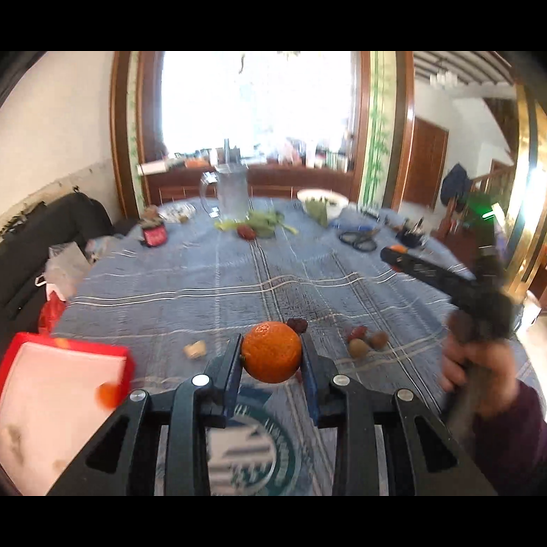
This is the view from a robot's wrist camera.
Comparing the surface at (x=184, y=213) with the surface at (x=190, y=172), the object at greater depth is the surface at (x=190, y=172).
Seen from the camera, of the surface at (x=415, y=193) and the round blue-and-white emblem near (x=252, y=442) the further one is the surface at (x=415, y=193).
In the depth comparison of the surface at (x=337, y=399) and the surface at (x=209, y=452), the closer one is the surface at (x=337, y=399).
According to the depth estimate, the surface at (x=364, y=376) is 21.2 cm from the camera.
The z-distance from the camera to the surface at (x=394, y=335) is 26.1 cm.
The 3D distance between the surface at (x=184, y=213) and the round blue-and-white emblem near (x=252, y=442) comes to 59.2 cm.
